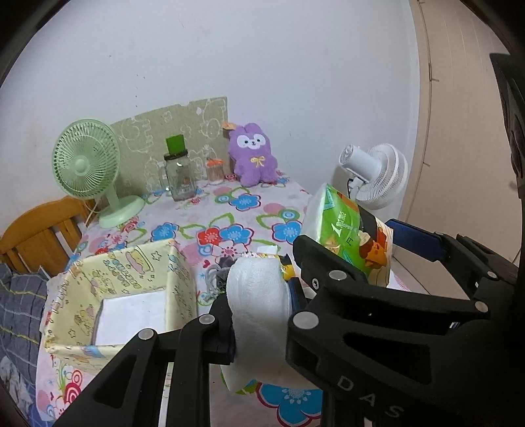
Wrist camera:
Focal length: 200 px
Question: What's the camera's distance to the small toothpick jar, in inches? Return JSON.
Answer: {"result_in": 23.7}

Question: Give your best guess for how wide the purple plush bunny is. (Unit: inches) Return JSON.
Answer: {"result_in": 4.8}

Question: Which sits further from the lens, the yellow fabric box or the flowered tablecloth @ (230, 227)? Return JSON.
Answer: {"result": "flowered tablecloth"}

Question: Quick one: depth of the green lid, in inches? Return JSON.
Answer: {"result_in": 18.7}

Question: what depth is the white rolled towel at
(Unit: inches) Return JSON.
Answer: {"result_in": 3.2}

